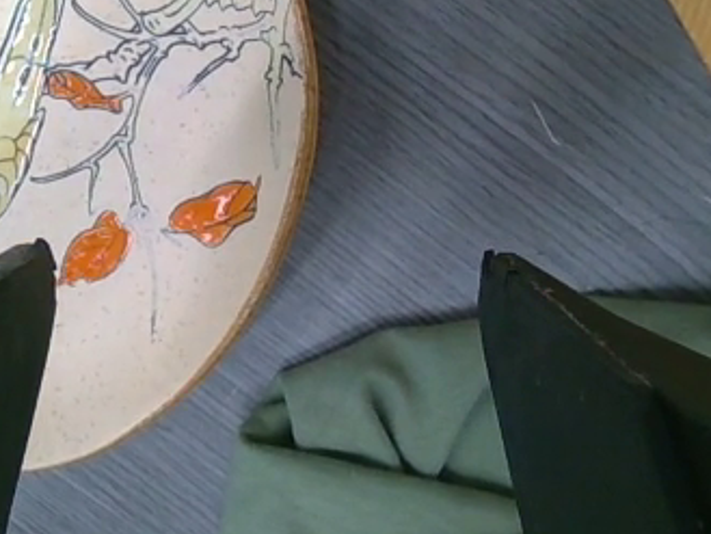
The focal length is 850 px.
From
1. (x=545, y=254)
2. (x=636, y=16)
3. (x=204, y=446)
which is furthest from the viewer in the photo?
(x=204, y=446)

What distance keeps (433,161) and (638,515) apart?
0.139 meters

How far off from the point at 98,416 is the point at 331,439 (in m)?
0.063

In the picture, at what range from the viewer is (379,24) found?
20.9 centimetres

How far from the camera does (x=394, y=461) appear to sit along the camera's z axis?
0.236m

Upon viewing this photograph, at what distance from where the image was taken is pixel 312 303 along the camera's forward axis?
0.237m

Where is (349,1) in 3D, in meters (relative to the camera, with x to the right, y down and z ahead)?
(-0.002, -0.067, 0.208)

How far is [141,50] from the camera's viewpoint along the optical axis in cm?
20.7

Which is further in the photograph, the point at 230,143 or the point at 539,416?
the point at 230,143

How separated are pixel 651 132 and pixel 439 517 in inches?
4.43

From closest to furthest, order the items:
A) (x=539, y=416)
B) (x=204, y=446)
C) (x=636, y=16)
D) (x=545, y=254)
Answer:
(x=539, y=416)
(x=636, y=16)
(x=545, y=254)
(x=204, y=446)

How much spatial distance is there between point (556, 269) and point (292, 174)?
0.249ft

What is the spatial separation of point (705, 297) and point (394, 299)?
7.9 centimetres

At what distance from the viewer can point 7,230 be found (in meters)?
0.229

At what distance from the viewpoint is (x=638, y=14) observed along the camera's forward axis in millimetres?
203

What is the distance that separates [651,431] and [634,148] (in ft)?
0.460

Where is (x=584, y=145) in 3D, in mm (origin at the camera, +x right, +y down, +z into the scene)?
(57, -31, 215)

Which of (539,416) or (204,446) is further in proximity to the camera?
(204,446)

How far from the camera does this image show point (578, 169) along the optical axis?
8.53 inches

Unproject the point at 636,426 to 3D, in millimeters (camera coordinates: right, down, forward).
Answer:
(28, 16, 90)

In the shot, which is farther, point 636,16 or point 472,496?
point 472,496

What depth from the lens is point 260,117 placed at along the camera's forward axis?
20.0 centimetres

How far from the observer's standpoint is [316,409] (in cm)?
23.2
